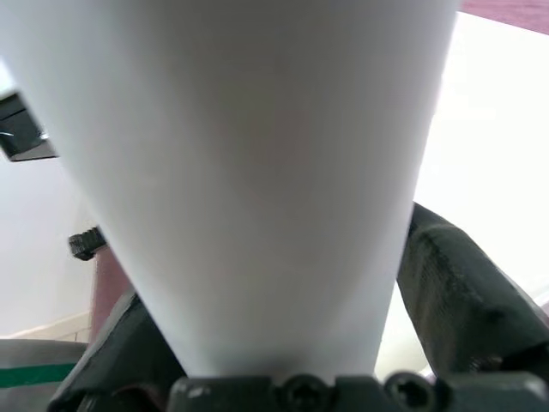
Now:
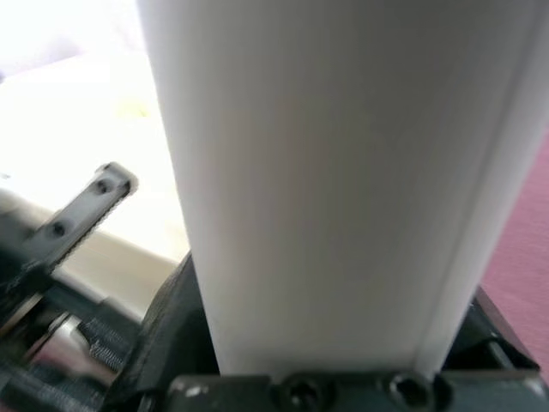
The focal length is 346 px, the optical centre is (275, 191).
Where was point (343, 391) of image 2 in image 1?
on the gripper
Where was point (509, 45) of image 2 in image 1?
out of view
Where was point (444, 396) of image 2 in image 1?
on the gripper
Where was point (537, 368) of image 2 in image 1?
on the gripper
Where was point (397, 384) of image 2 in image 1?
on the gripper
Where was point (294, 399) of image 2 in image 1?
on the gripper
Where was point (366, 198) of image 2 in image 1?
out of view
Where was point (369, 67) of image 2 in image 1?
out of view
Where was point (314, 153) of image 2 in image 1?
out of view
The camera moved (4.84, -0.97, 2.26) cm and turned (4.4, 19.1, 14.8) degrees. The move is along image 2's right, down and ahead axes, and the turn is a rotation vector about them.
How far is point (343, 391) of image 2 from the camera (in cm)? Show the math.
Same point in image 1: it moves with the camera, so can't triangulate
Depth by eye ≈ 5.5 cm
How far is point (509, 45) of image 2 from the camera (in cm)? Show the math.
Same point in image 1: out of view, so can't triangulate
Depth by eye ≈ 4.0 cm
